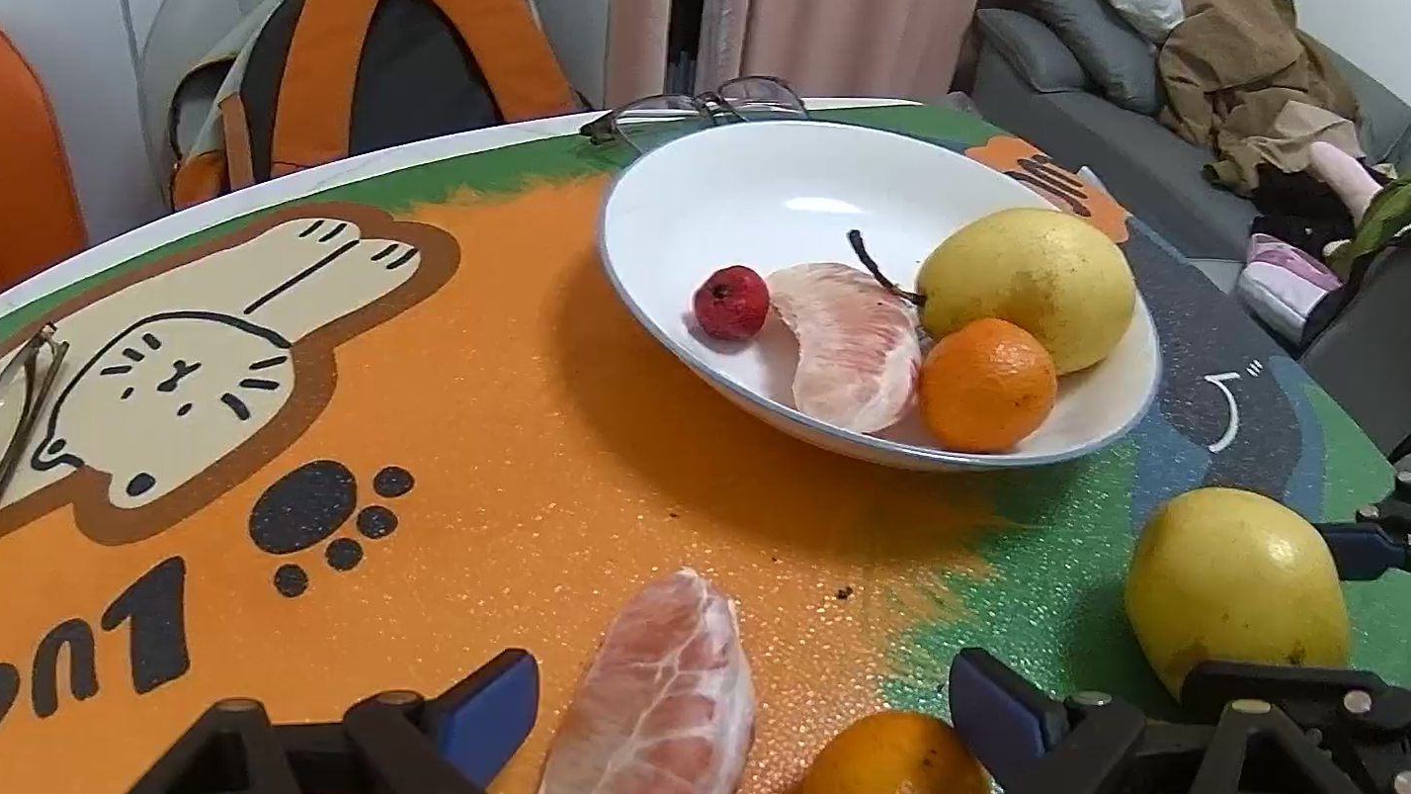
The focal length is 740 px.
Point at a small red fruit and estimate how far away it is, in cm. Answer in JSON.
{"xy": [734, 300], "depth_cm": 23.2}
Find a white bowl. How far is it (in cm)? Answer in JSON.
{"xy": [767, 197], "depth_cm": 29.3}
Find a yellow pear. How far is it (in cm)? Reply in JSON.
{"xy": [1037, 269], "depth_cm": 21.3}
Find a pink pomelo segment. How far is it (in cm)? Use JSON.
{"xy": [646, 755], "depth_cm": 14.1}
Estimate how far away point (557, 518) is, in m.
0.20
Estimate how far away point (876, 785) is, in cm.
13.0
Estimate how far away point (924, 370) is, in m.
0.21
